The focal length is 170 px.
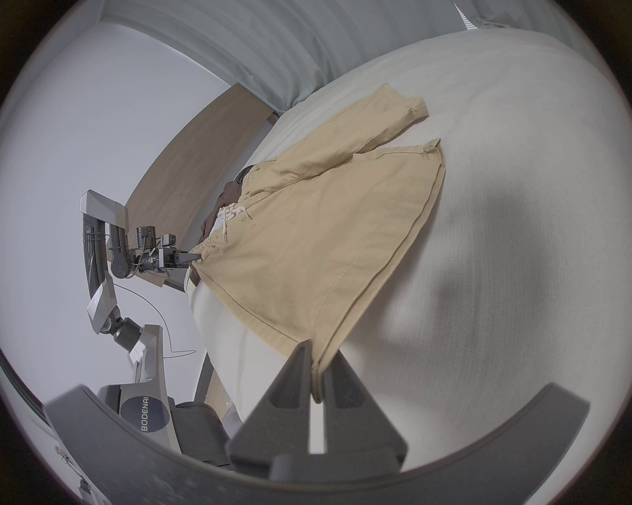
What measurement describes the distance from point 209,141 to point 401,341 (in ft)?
4.317

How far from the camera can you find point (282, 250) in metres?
0.228

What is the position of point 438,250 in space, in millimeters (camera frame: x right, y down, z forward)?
(94, -2, 112)

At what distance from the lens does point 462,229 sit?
0.103m

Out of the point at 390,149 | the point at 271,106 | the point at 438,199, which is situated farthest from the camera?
the point at 271,106

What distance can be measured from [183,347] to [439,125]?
142.4 cm

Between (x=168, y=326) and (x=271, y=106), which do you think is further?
(x=271, y=106)

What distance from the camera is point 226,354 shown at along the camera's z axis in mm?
237

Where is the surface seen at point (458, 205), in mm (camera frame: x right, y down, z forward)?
(117, -39, 111)

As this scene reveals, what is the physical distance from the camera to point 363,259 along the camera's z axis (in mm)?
118

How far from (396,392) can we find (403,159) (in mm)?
212

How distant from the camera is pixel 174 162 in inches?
29.40

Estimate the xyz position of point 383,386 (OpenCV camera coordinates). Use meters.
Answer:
(0.048, 0.093, 0.095)

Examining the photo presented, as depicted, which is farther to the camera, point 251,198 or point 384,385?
point 251,198

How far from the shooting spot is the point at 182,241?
0.819m

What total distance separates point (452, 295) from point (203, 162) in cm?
124.1

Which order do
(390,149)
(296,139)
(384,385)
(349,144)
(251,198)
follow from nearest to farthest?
(384,385), (390,149), (349,144), (251,198), (296,139)

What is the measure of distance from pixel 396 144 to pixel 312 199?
0.454 ft

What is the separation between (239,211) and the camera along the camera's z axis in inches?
15.19

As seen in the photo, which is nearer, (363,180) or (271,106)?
(363,180)

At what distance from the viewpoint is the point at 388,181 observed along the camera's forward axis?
155mm

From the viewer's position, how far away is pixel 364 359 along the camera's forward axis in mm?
114

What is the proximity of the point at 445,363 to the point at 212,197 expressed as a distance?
1.184m
